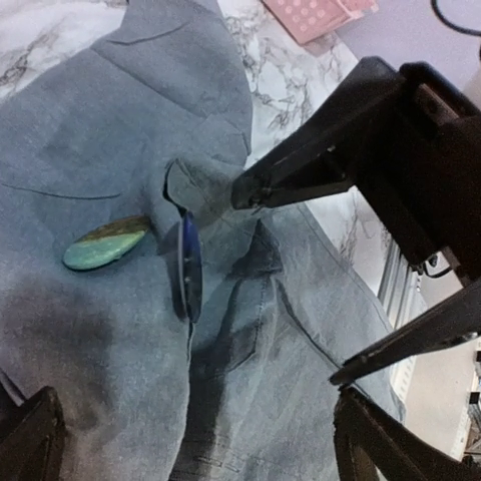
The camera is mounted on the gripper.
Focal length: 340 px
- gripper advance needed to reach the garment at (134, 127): 17 centimeters
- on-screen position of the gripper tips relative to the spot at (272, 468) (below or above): above
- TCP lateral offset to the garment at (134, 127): 4 centimeters to the left
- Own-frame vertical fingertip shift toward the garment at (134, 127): up
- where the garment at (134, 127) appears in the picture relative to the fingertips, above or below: above
